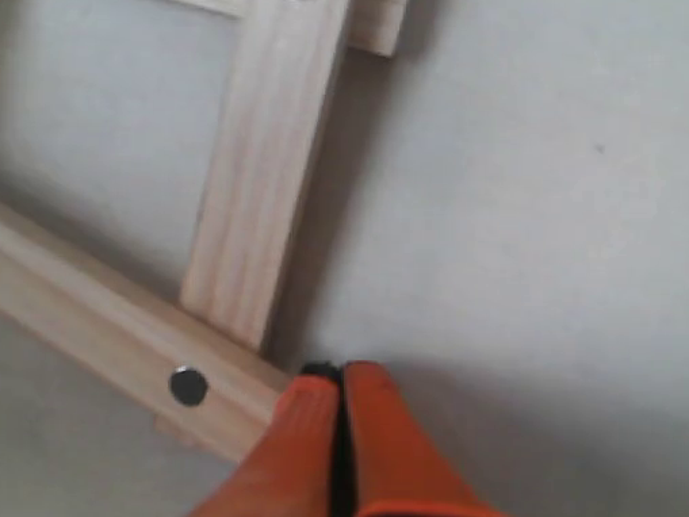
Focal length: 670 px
How far is the surface at x=104, y=340 from where the picture was taken?
A: 27.1 cm
B: 12.6 cm
C: 58.2 cm
B

Could you estimate how far the surface at x=125, y=61 is from the camera?
A: 26.7 cm
B: 54.5 cm
C: 13.1 cm
D: 6.4 cm
C

From where this photo was taken, how far away is the surface at x=493, y=111?
A: 12.0 cm
B: 18.0 cm
A

Is the surface at x=163, y=299 farther from the camera than the surface at x=68, y=467?
A: Yes
B: No
B

What distance is the surface at x=88, y=90 from the camera at?
A: 9.2 cm
B: 13.3 cm
B

How far away does the surface at x=127, y=152 sit from the point where this was shot?
A: 23.7 cm
B: 13.4 cm
B

